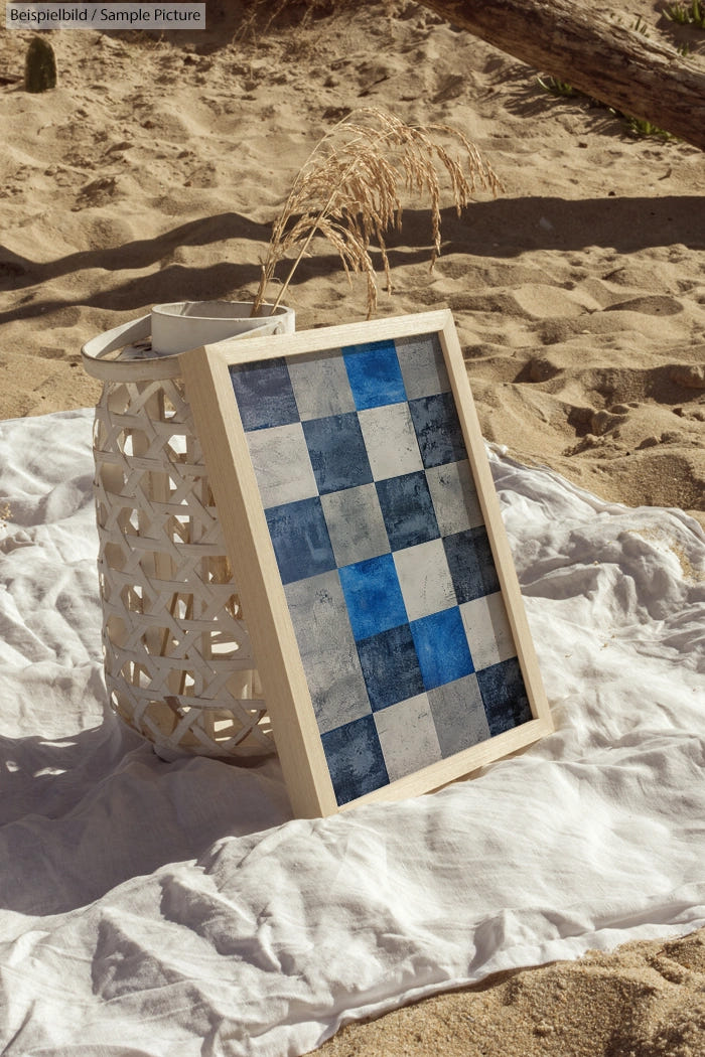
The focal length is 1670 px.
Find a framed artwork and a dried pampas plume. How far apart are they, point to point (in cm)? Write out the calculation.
Framed artwork: pixel (368, 556), depth ≈ 151.3 cm
Dried pampas plume: pixel (369, 193), depth ≈ 158.3 cm
Gap across the image ≈ 34.3 cm
Depth gap = 158.3 − 151.3 = 7.0 cm
Straight-line distance = √(gap across the image² + depth gap²) = √(34.3² + 7.0²) = 35.0 cm
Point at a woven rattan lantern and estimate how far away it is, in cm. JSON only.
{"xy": [168, 558], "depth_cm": 156.0}
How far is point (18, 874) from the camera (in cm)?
146.5
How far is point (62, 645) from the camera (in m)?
1.854
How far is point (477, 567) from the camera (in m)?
1.598
